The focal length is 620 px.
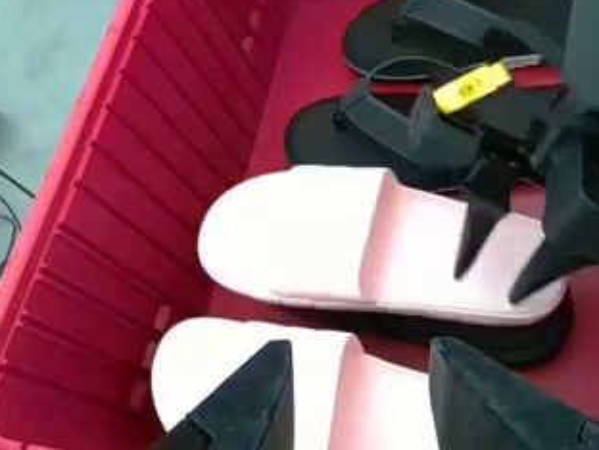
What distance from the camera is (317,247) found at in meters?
0.433

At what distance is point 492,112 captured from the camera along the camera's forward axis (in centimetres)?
33.2

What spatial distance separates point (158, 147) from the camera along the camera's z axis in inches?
20.12

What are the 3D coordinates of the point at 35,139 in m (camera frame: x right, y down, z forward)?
(-1.005, -0.324, 2.382)

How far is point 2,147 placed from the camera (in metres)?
2.453

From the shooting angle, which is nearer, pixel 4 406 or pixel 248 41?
pixel 4 406

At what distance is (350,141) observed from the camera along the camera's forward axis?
0.588 metres

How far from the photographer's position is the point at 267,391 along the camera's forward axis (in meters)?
0.081

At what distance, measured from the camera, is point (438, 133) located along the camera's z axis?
33.1 centimetres

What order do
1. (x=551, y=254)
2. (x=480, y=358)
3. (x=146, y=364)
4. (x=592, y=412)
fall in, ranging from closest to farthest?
1. (x=480, y=358)
2. (x=551, y=254)
3. (x=592, y=412)
4. (x=146, y=364)

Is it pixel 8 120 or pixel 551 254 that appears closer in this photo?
pixel 551 254

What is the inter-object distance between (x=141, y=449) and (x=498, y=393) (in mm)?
445

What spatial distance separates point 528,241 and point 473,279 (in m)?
0.047

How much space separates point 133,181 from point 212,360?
0.542 feet

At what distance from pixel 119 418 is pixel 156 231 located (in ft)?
0.485

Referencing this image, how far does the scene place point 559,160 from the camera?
0.305m

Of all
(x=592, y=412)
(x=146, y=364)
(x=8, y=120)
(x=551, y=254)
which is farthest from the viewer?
(x=8, y=120)

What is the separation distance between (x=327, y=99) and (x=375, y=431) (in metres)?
0.356

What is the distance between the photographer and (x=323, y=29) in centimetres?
68.3

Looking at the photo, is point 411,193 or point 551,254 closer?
point 551,254

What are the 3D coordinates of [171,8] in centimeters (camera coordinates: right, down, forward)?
(-10.6, -18.0, 52.6)

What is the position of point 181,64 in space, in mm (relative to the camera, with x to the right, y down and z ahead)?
(-101, -136, 537)

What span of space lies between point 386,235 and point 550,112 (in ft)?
0.506
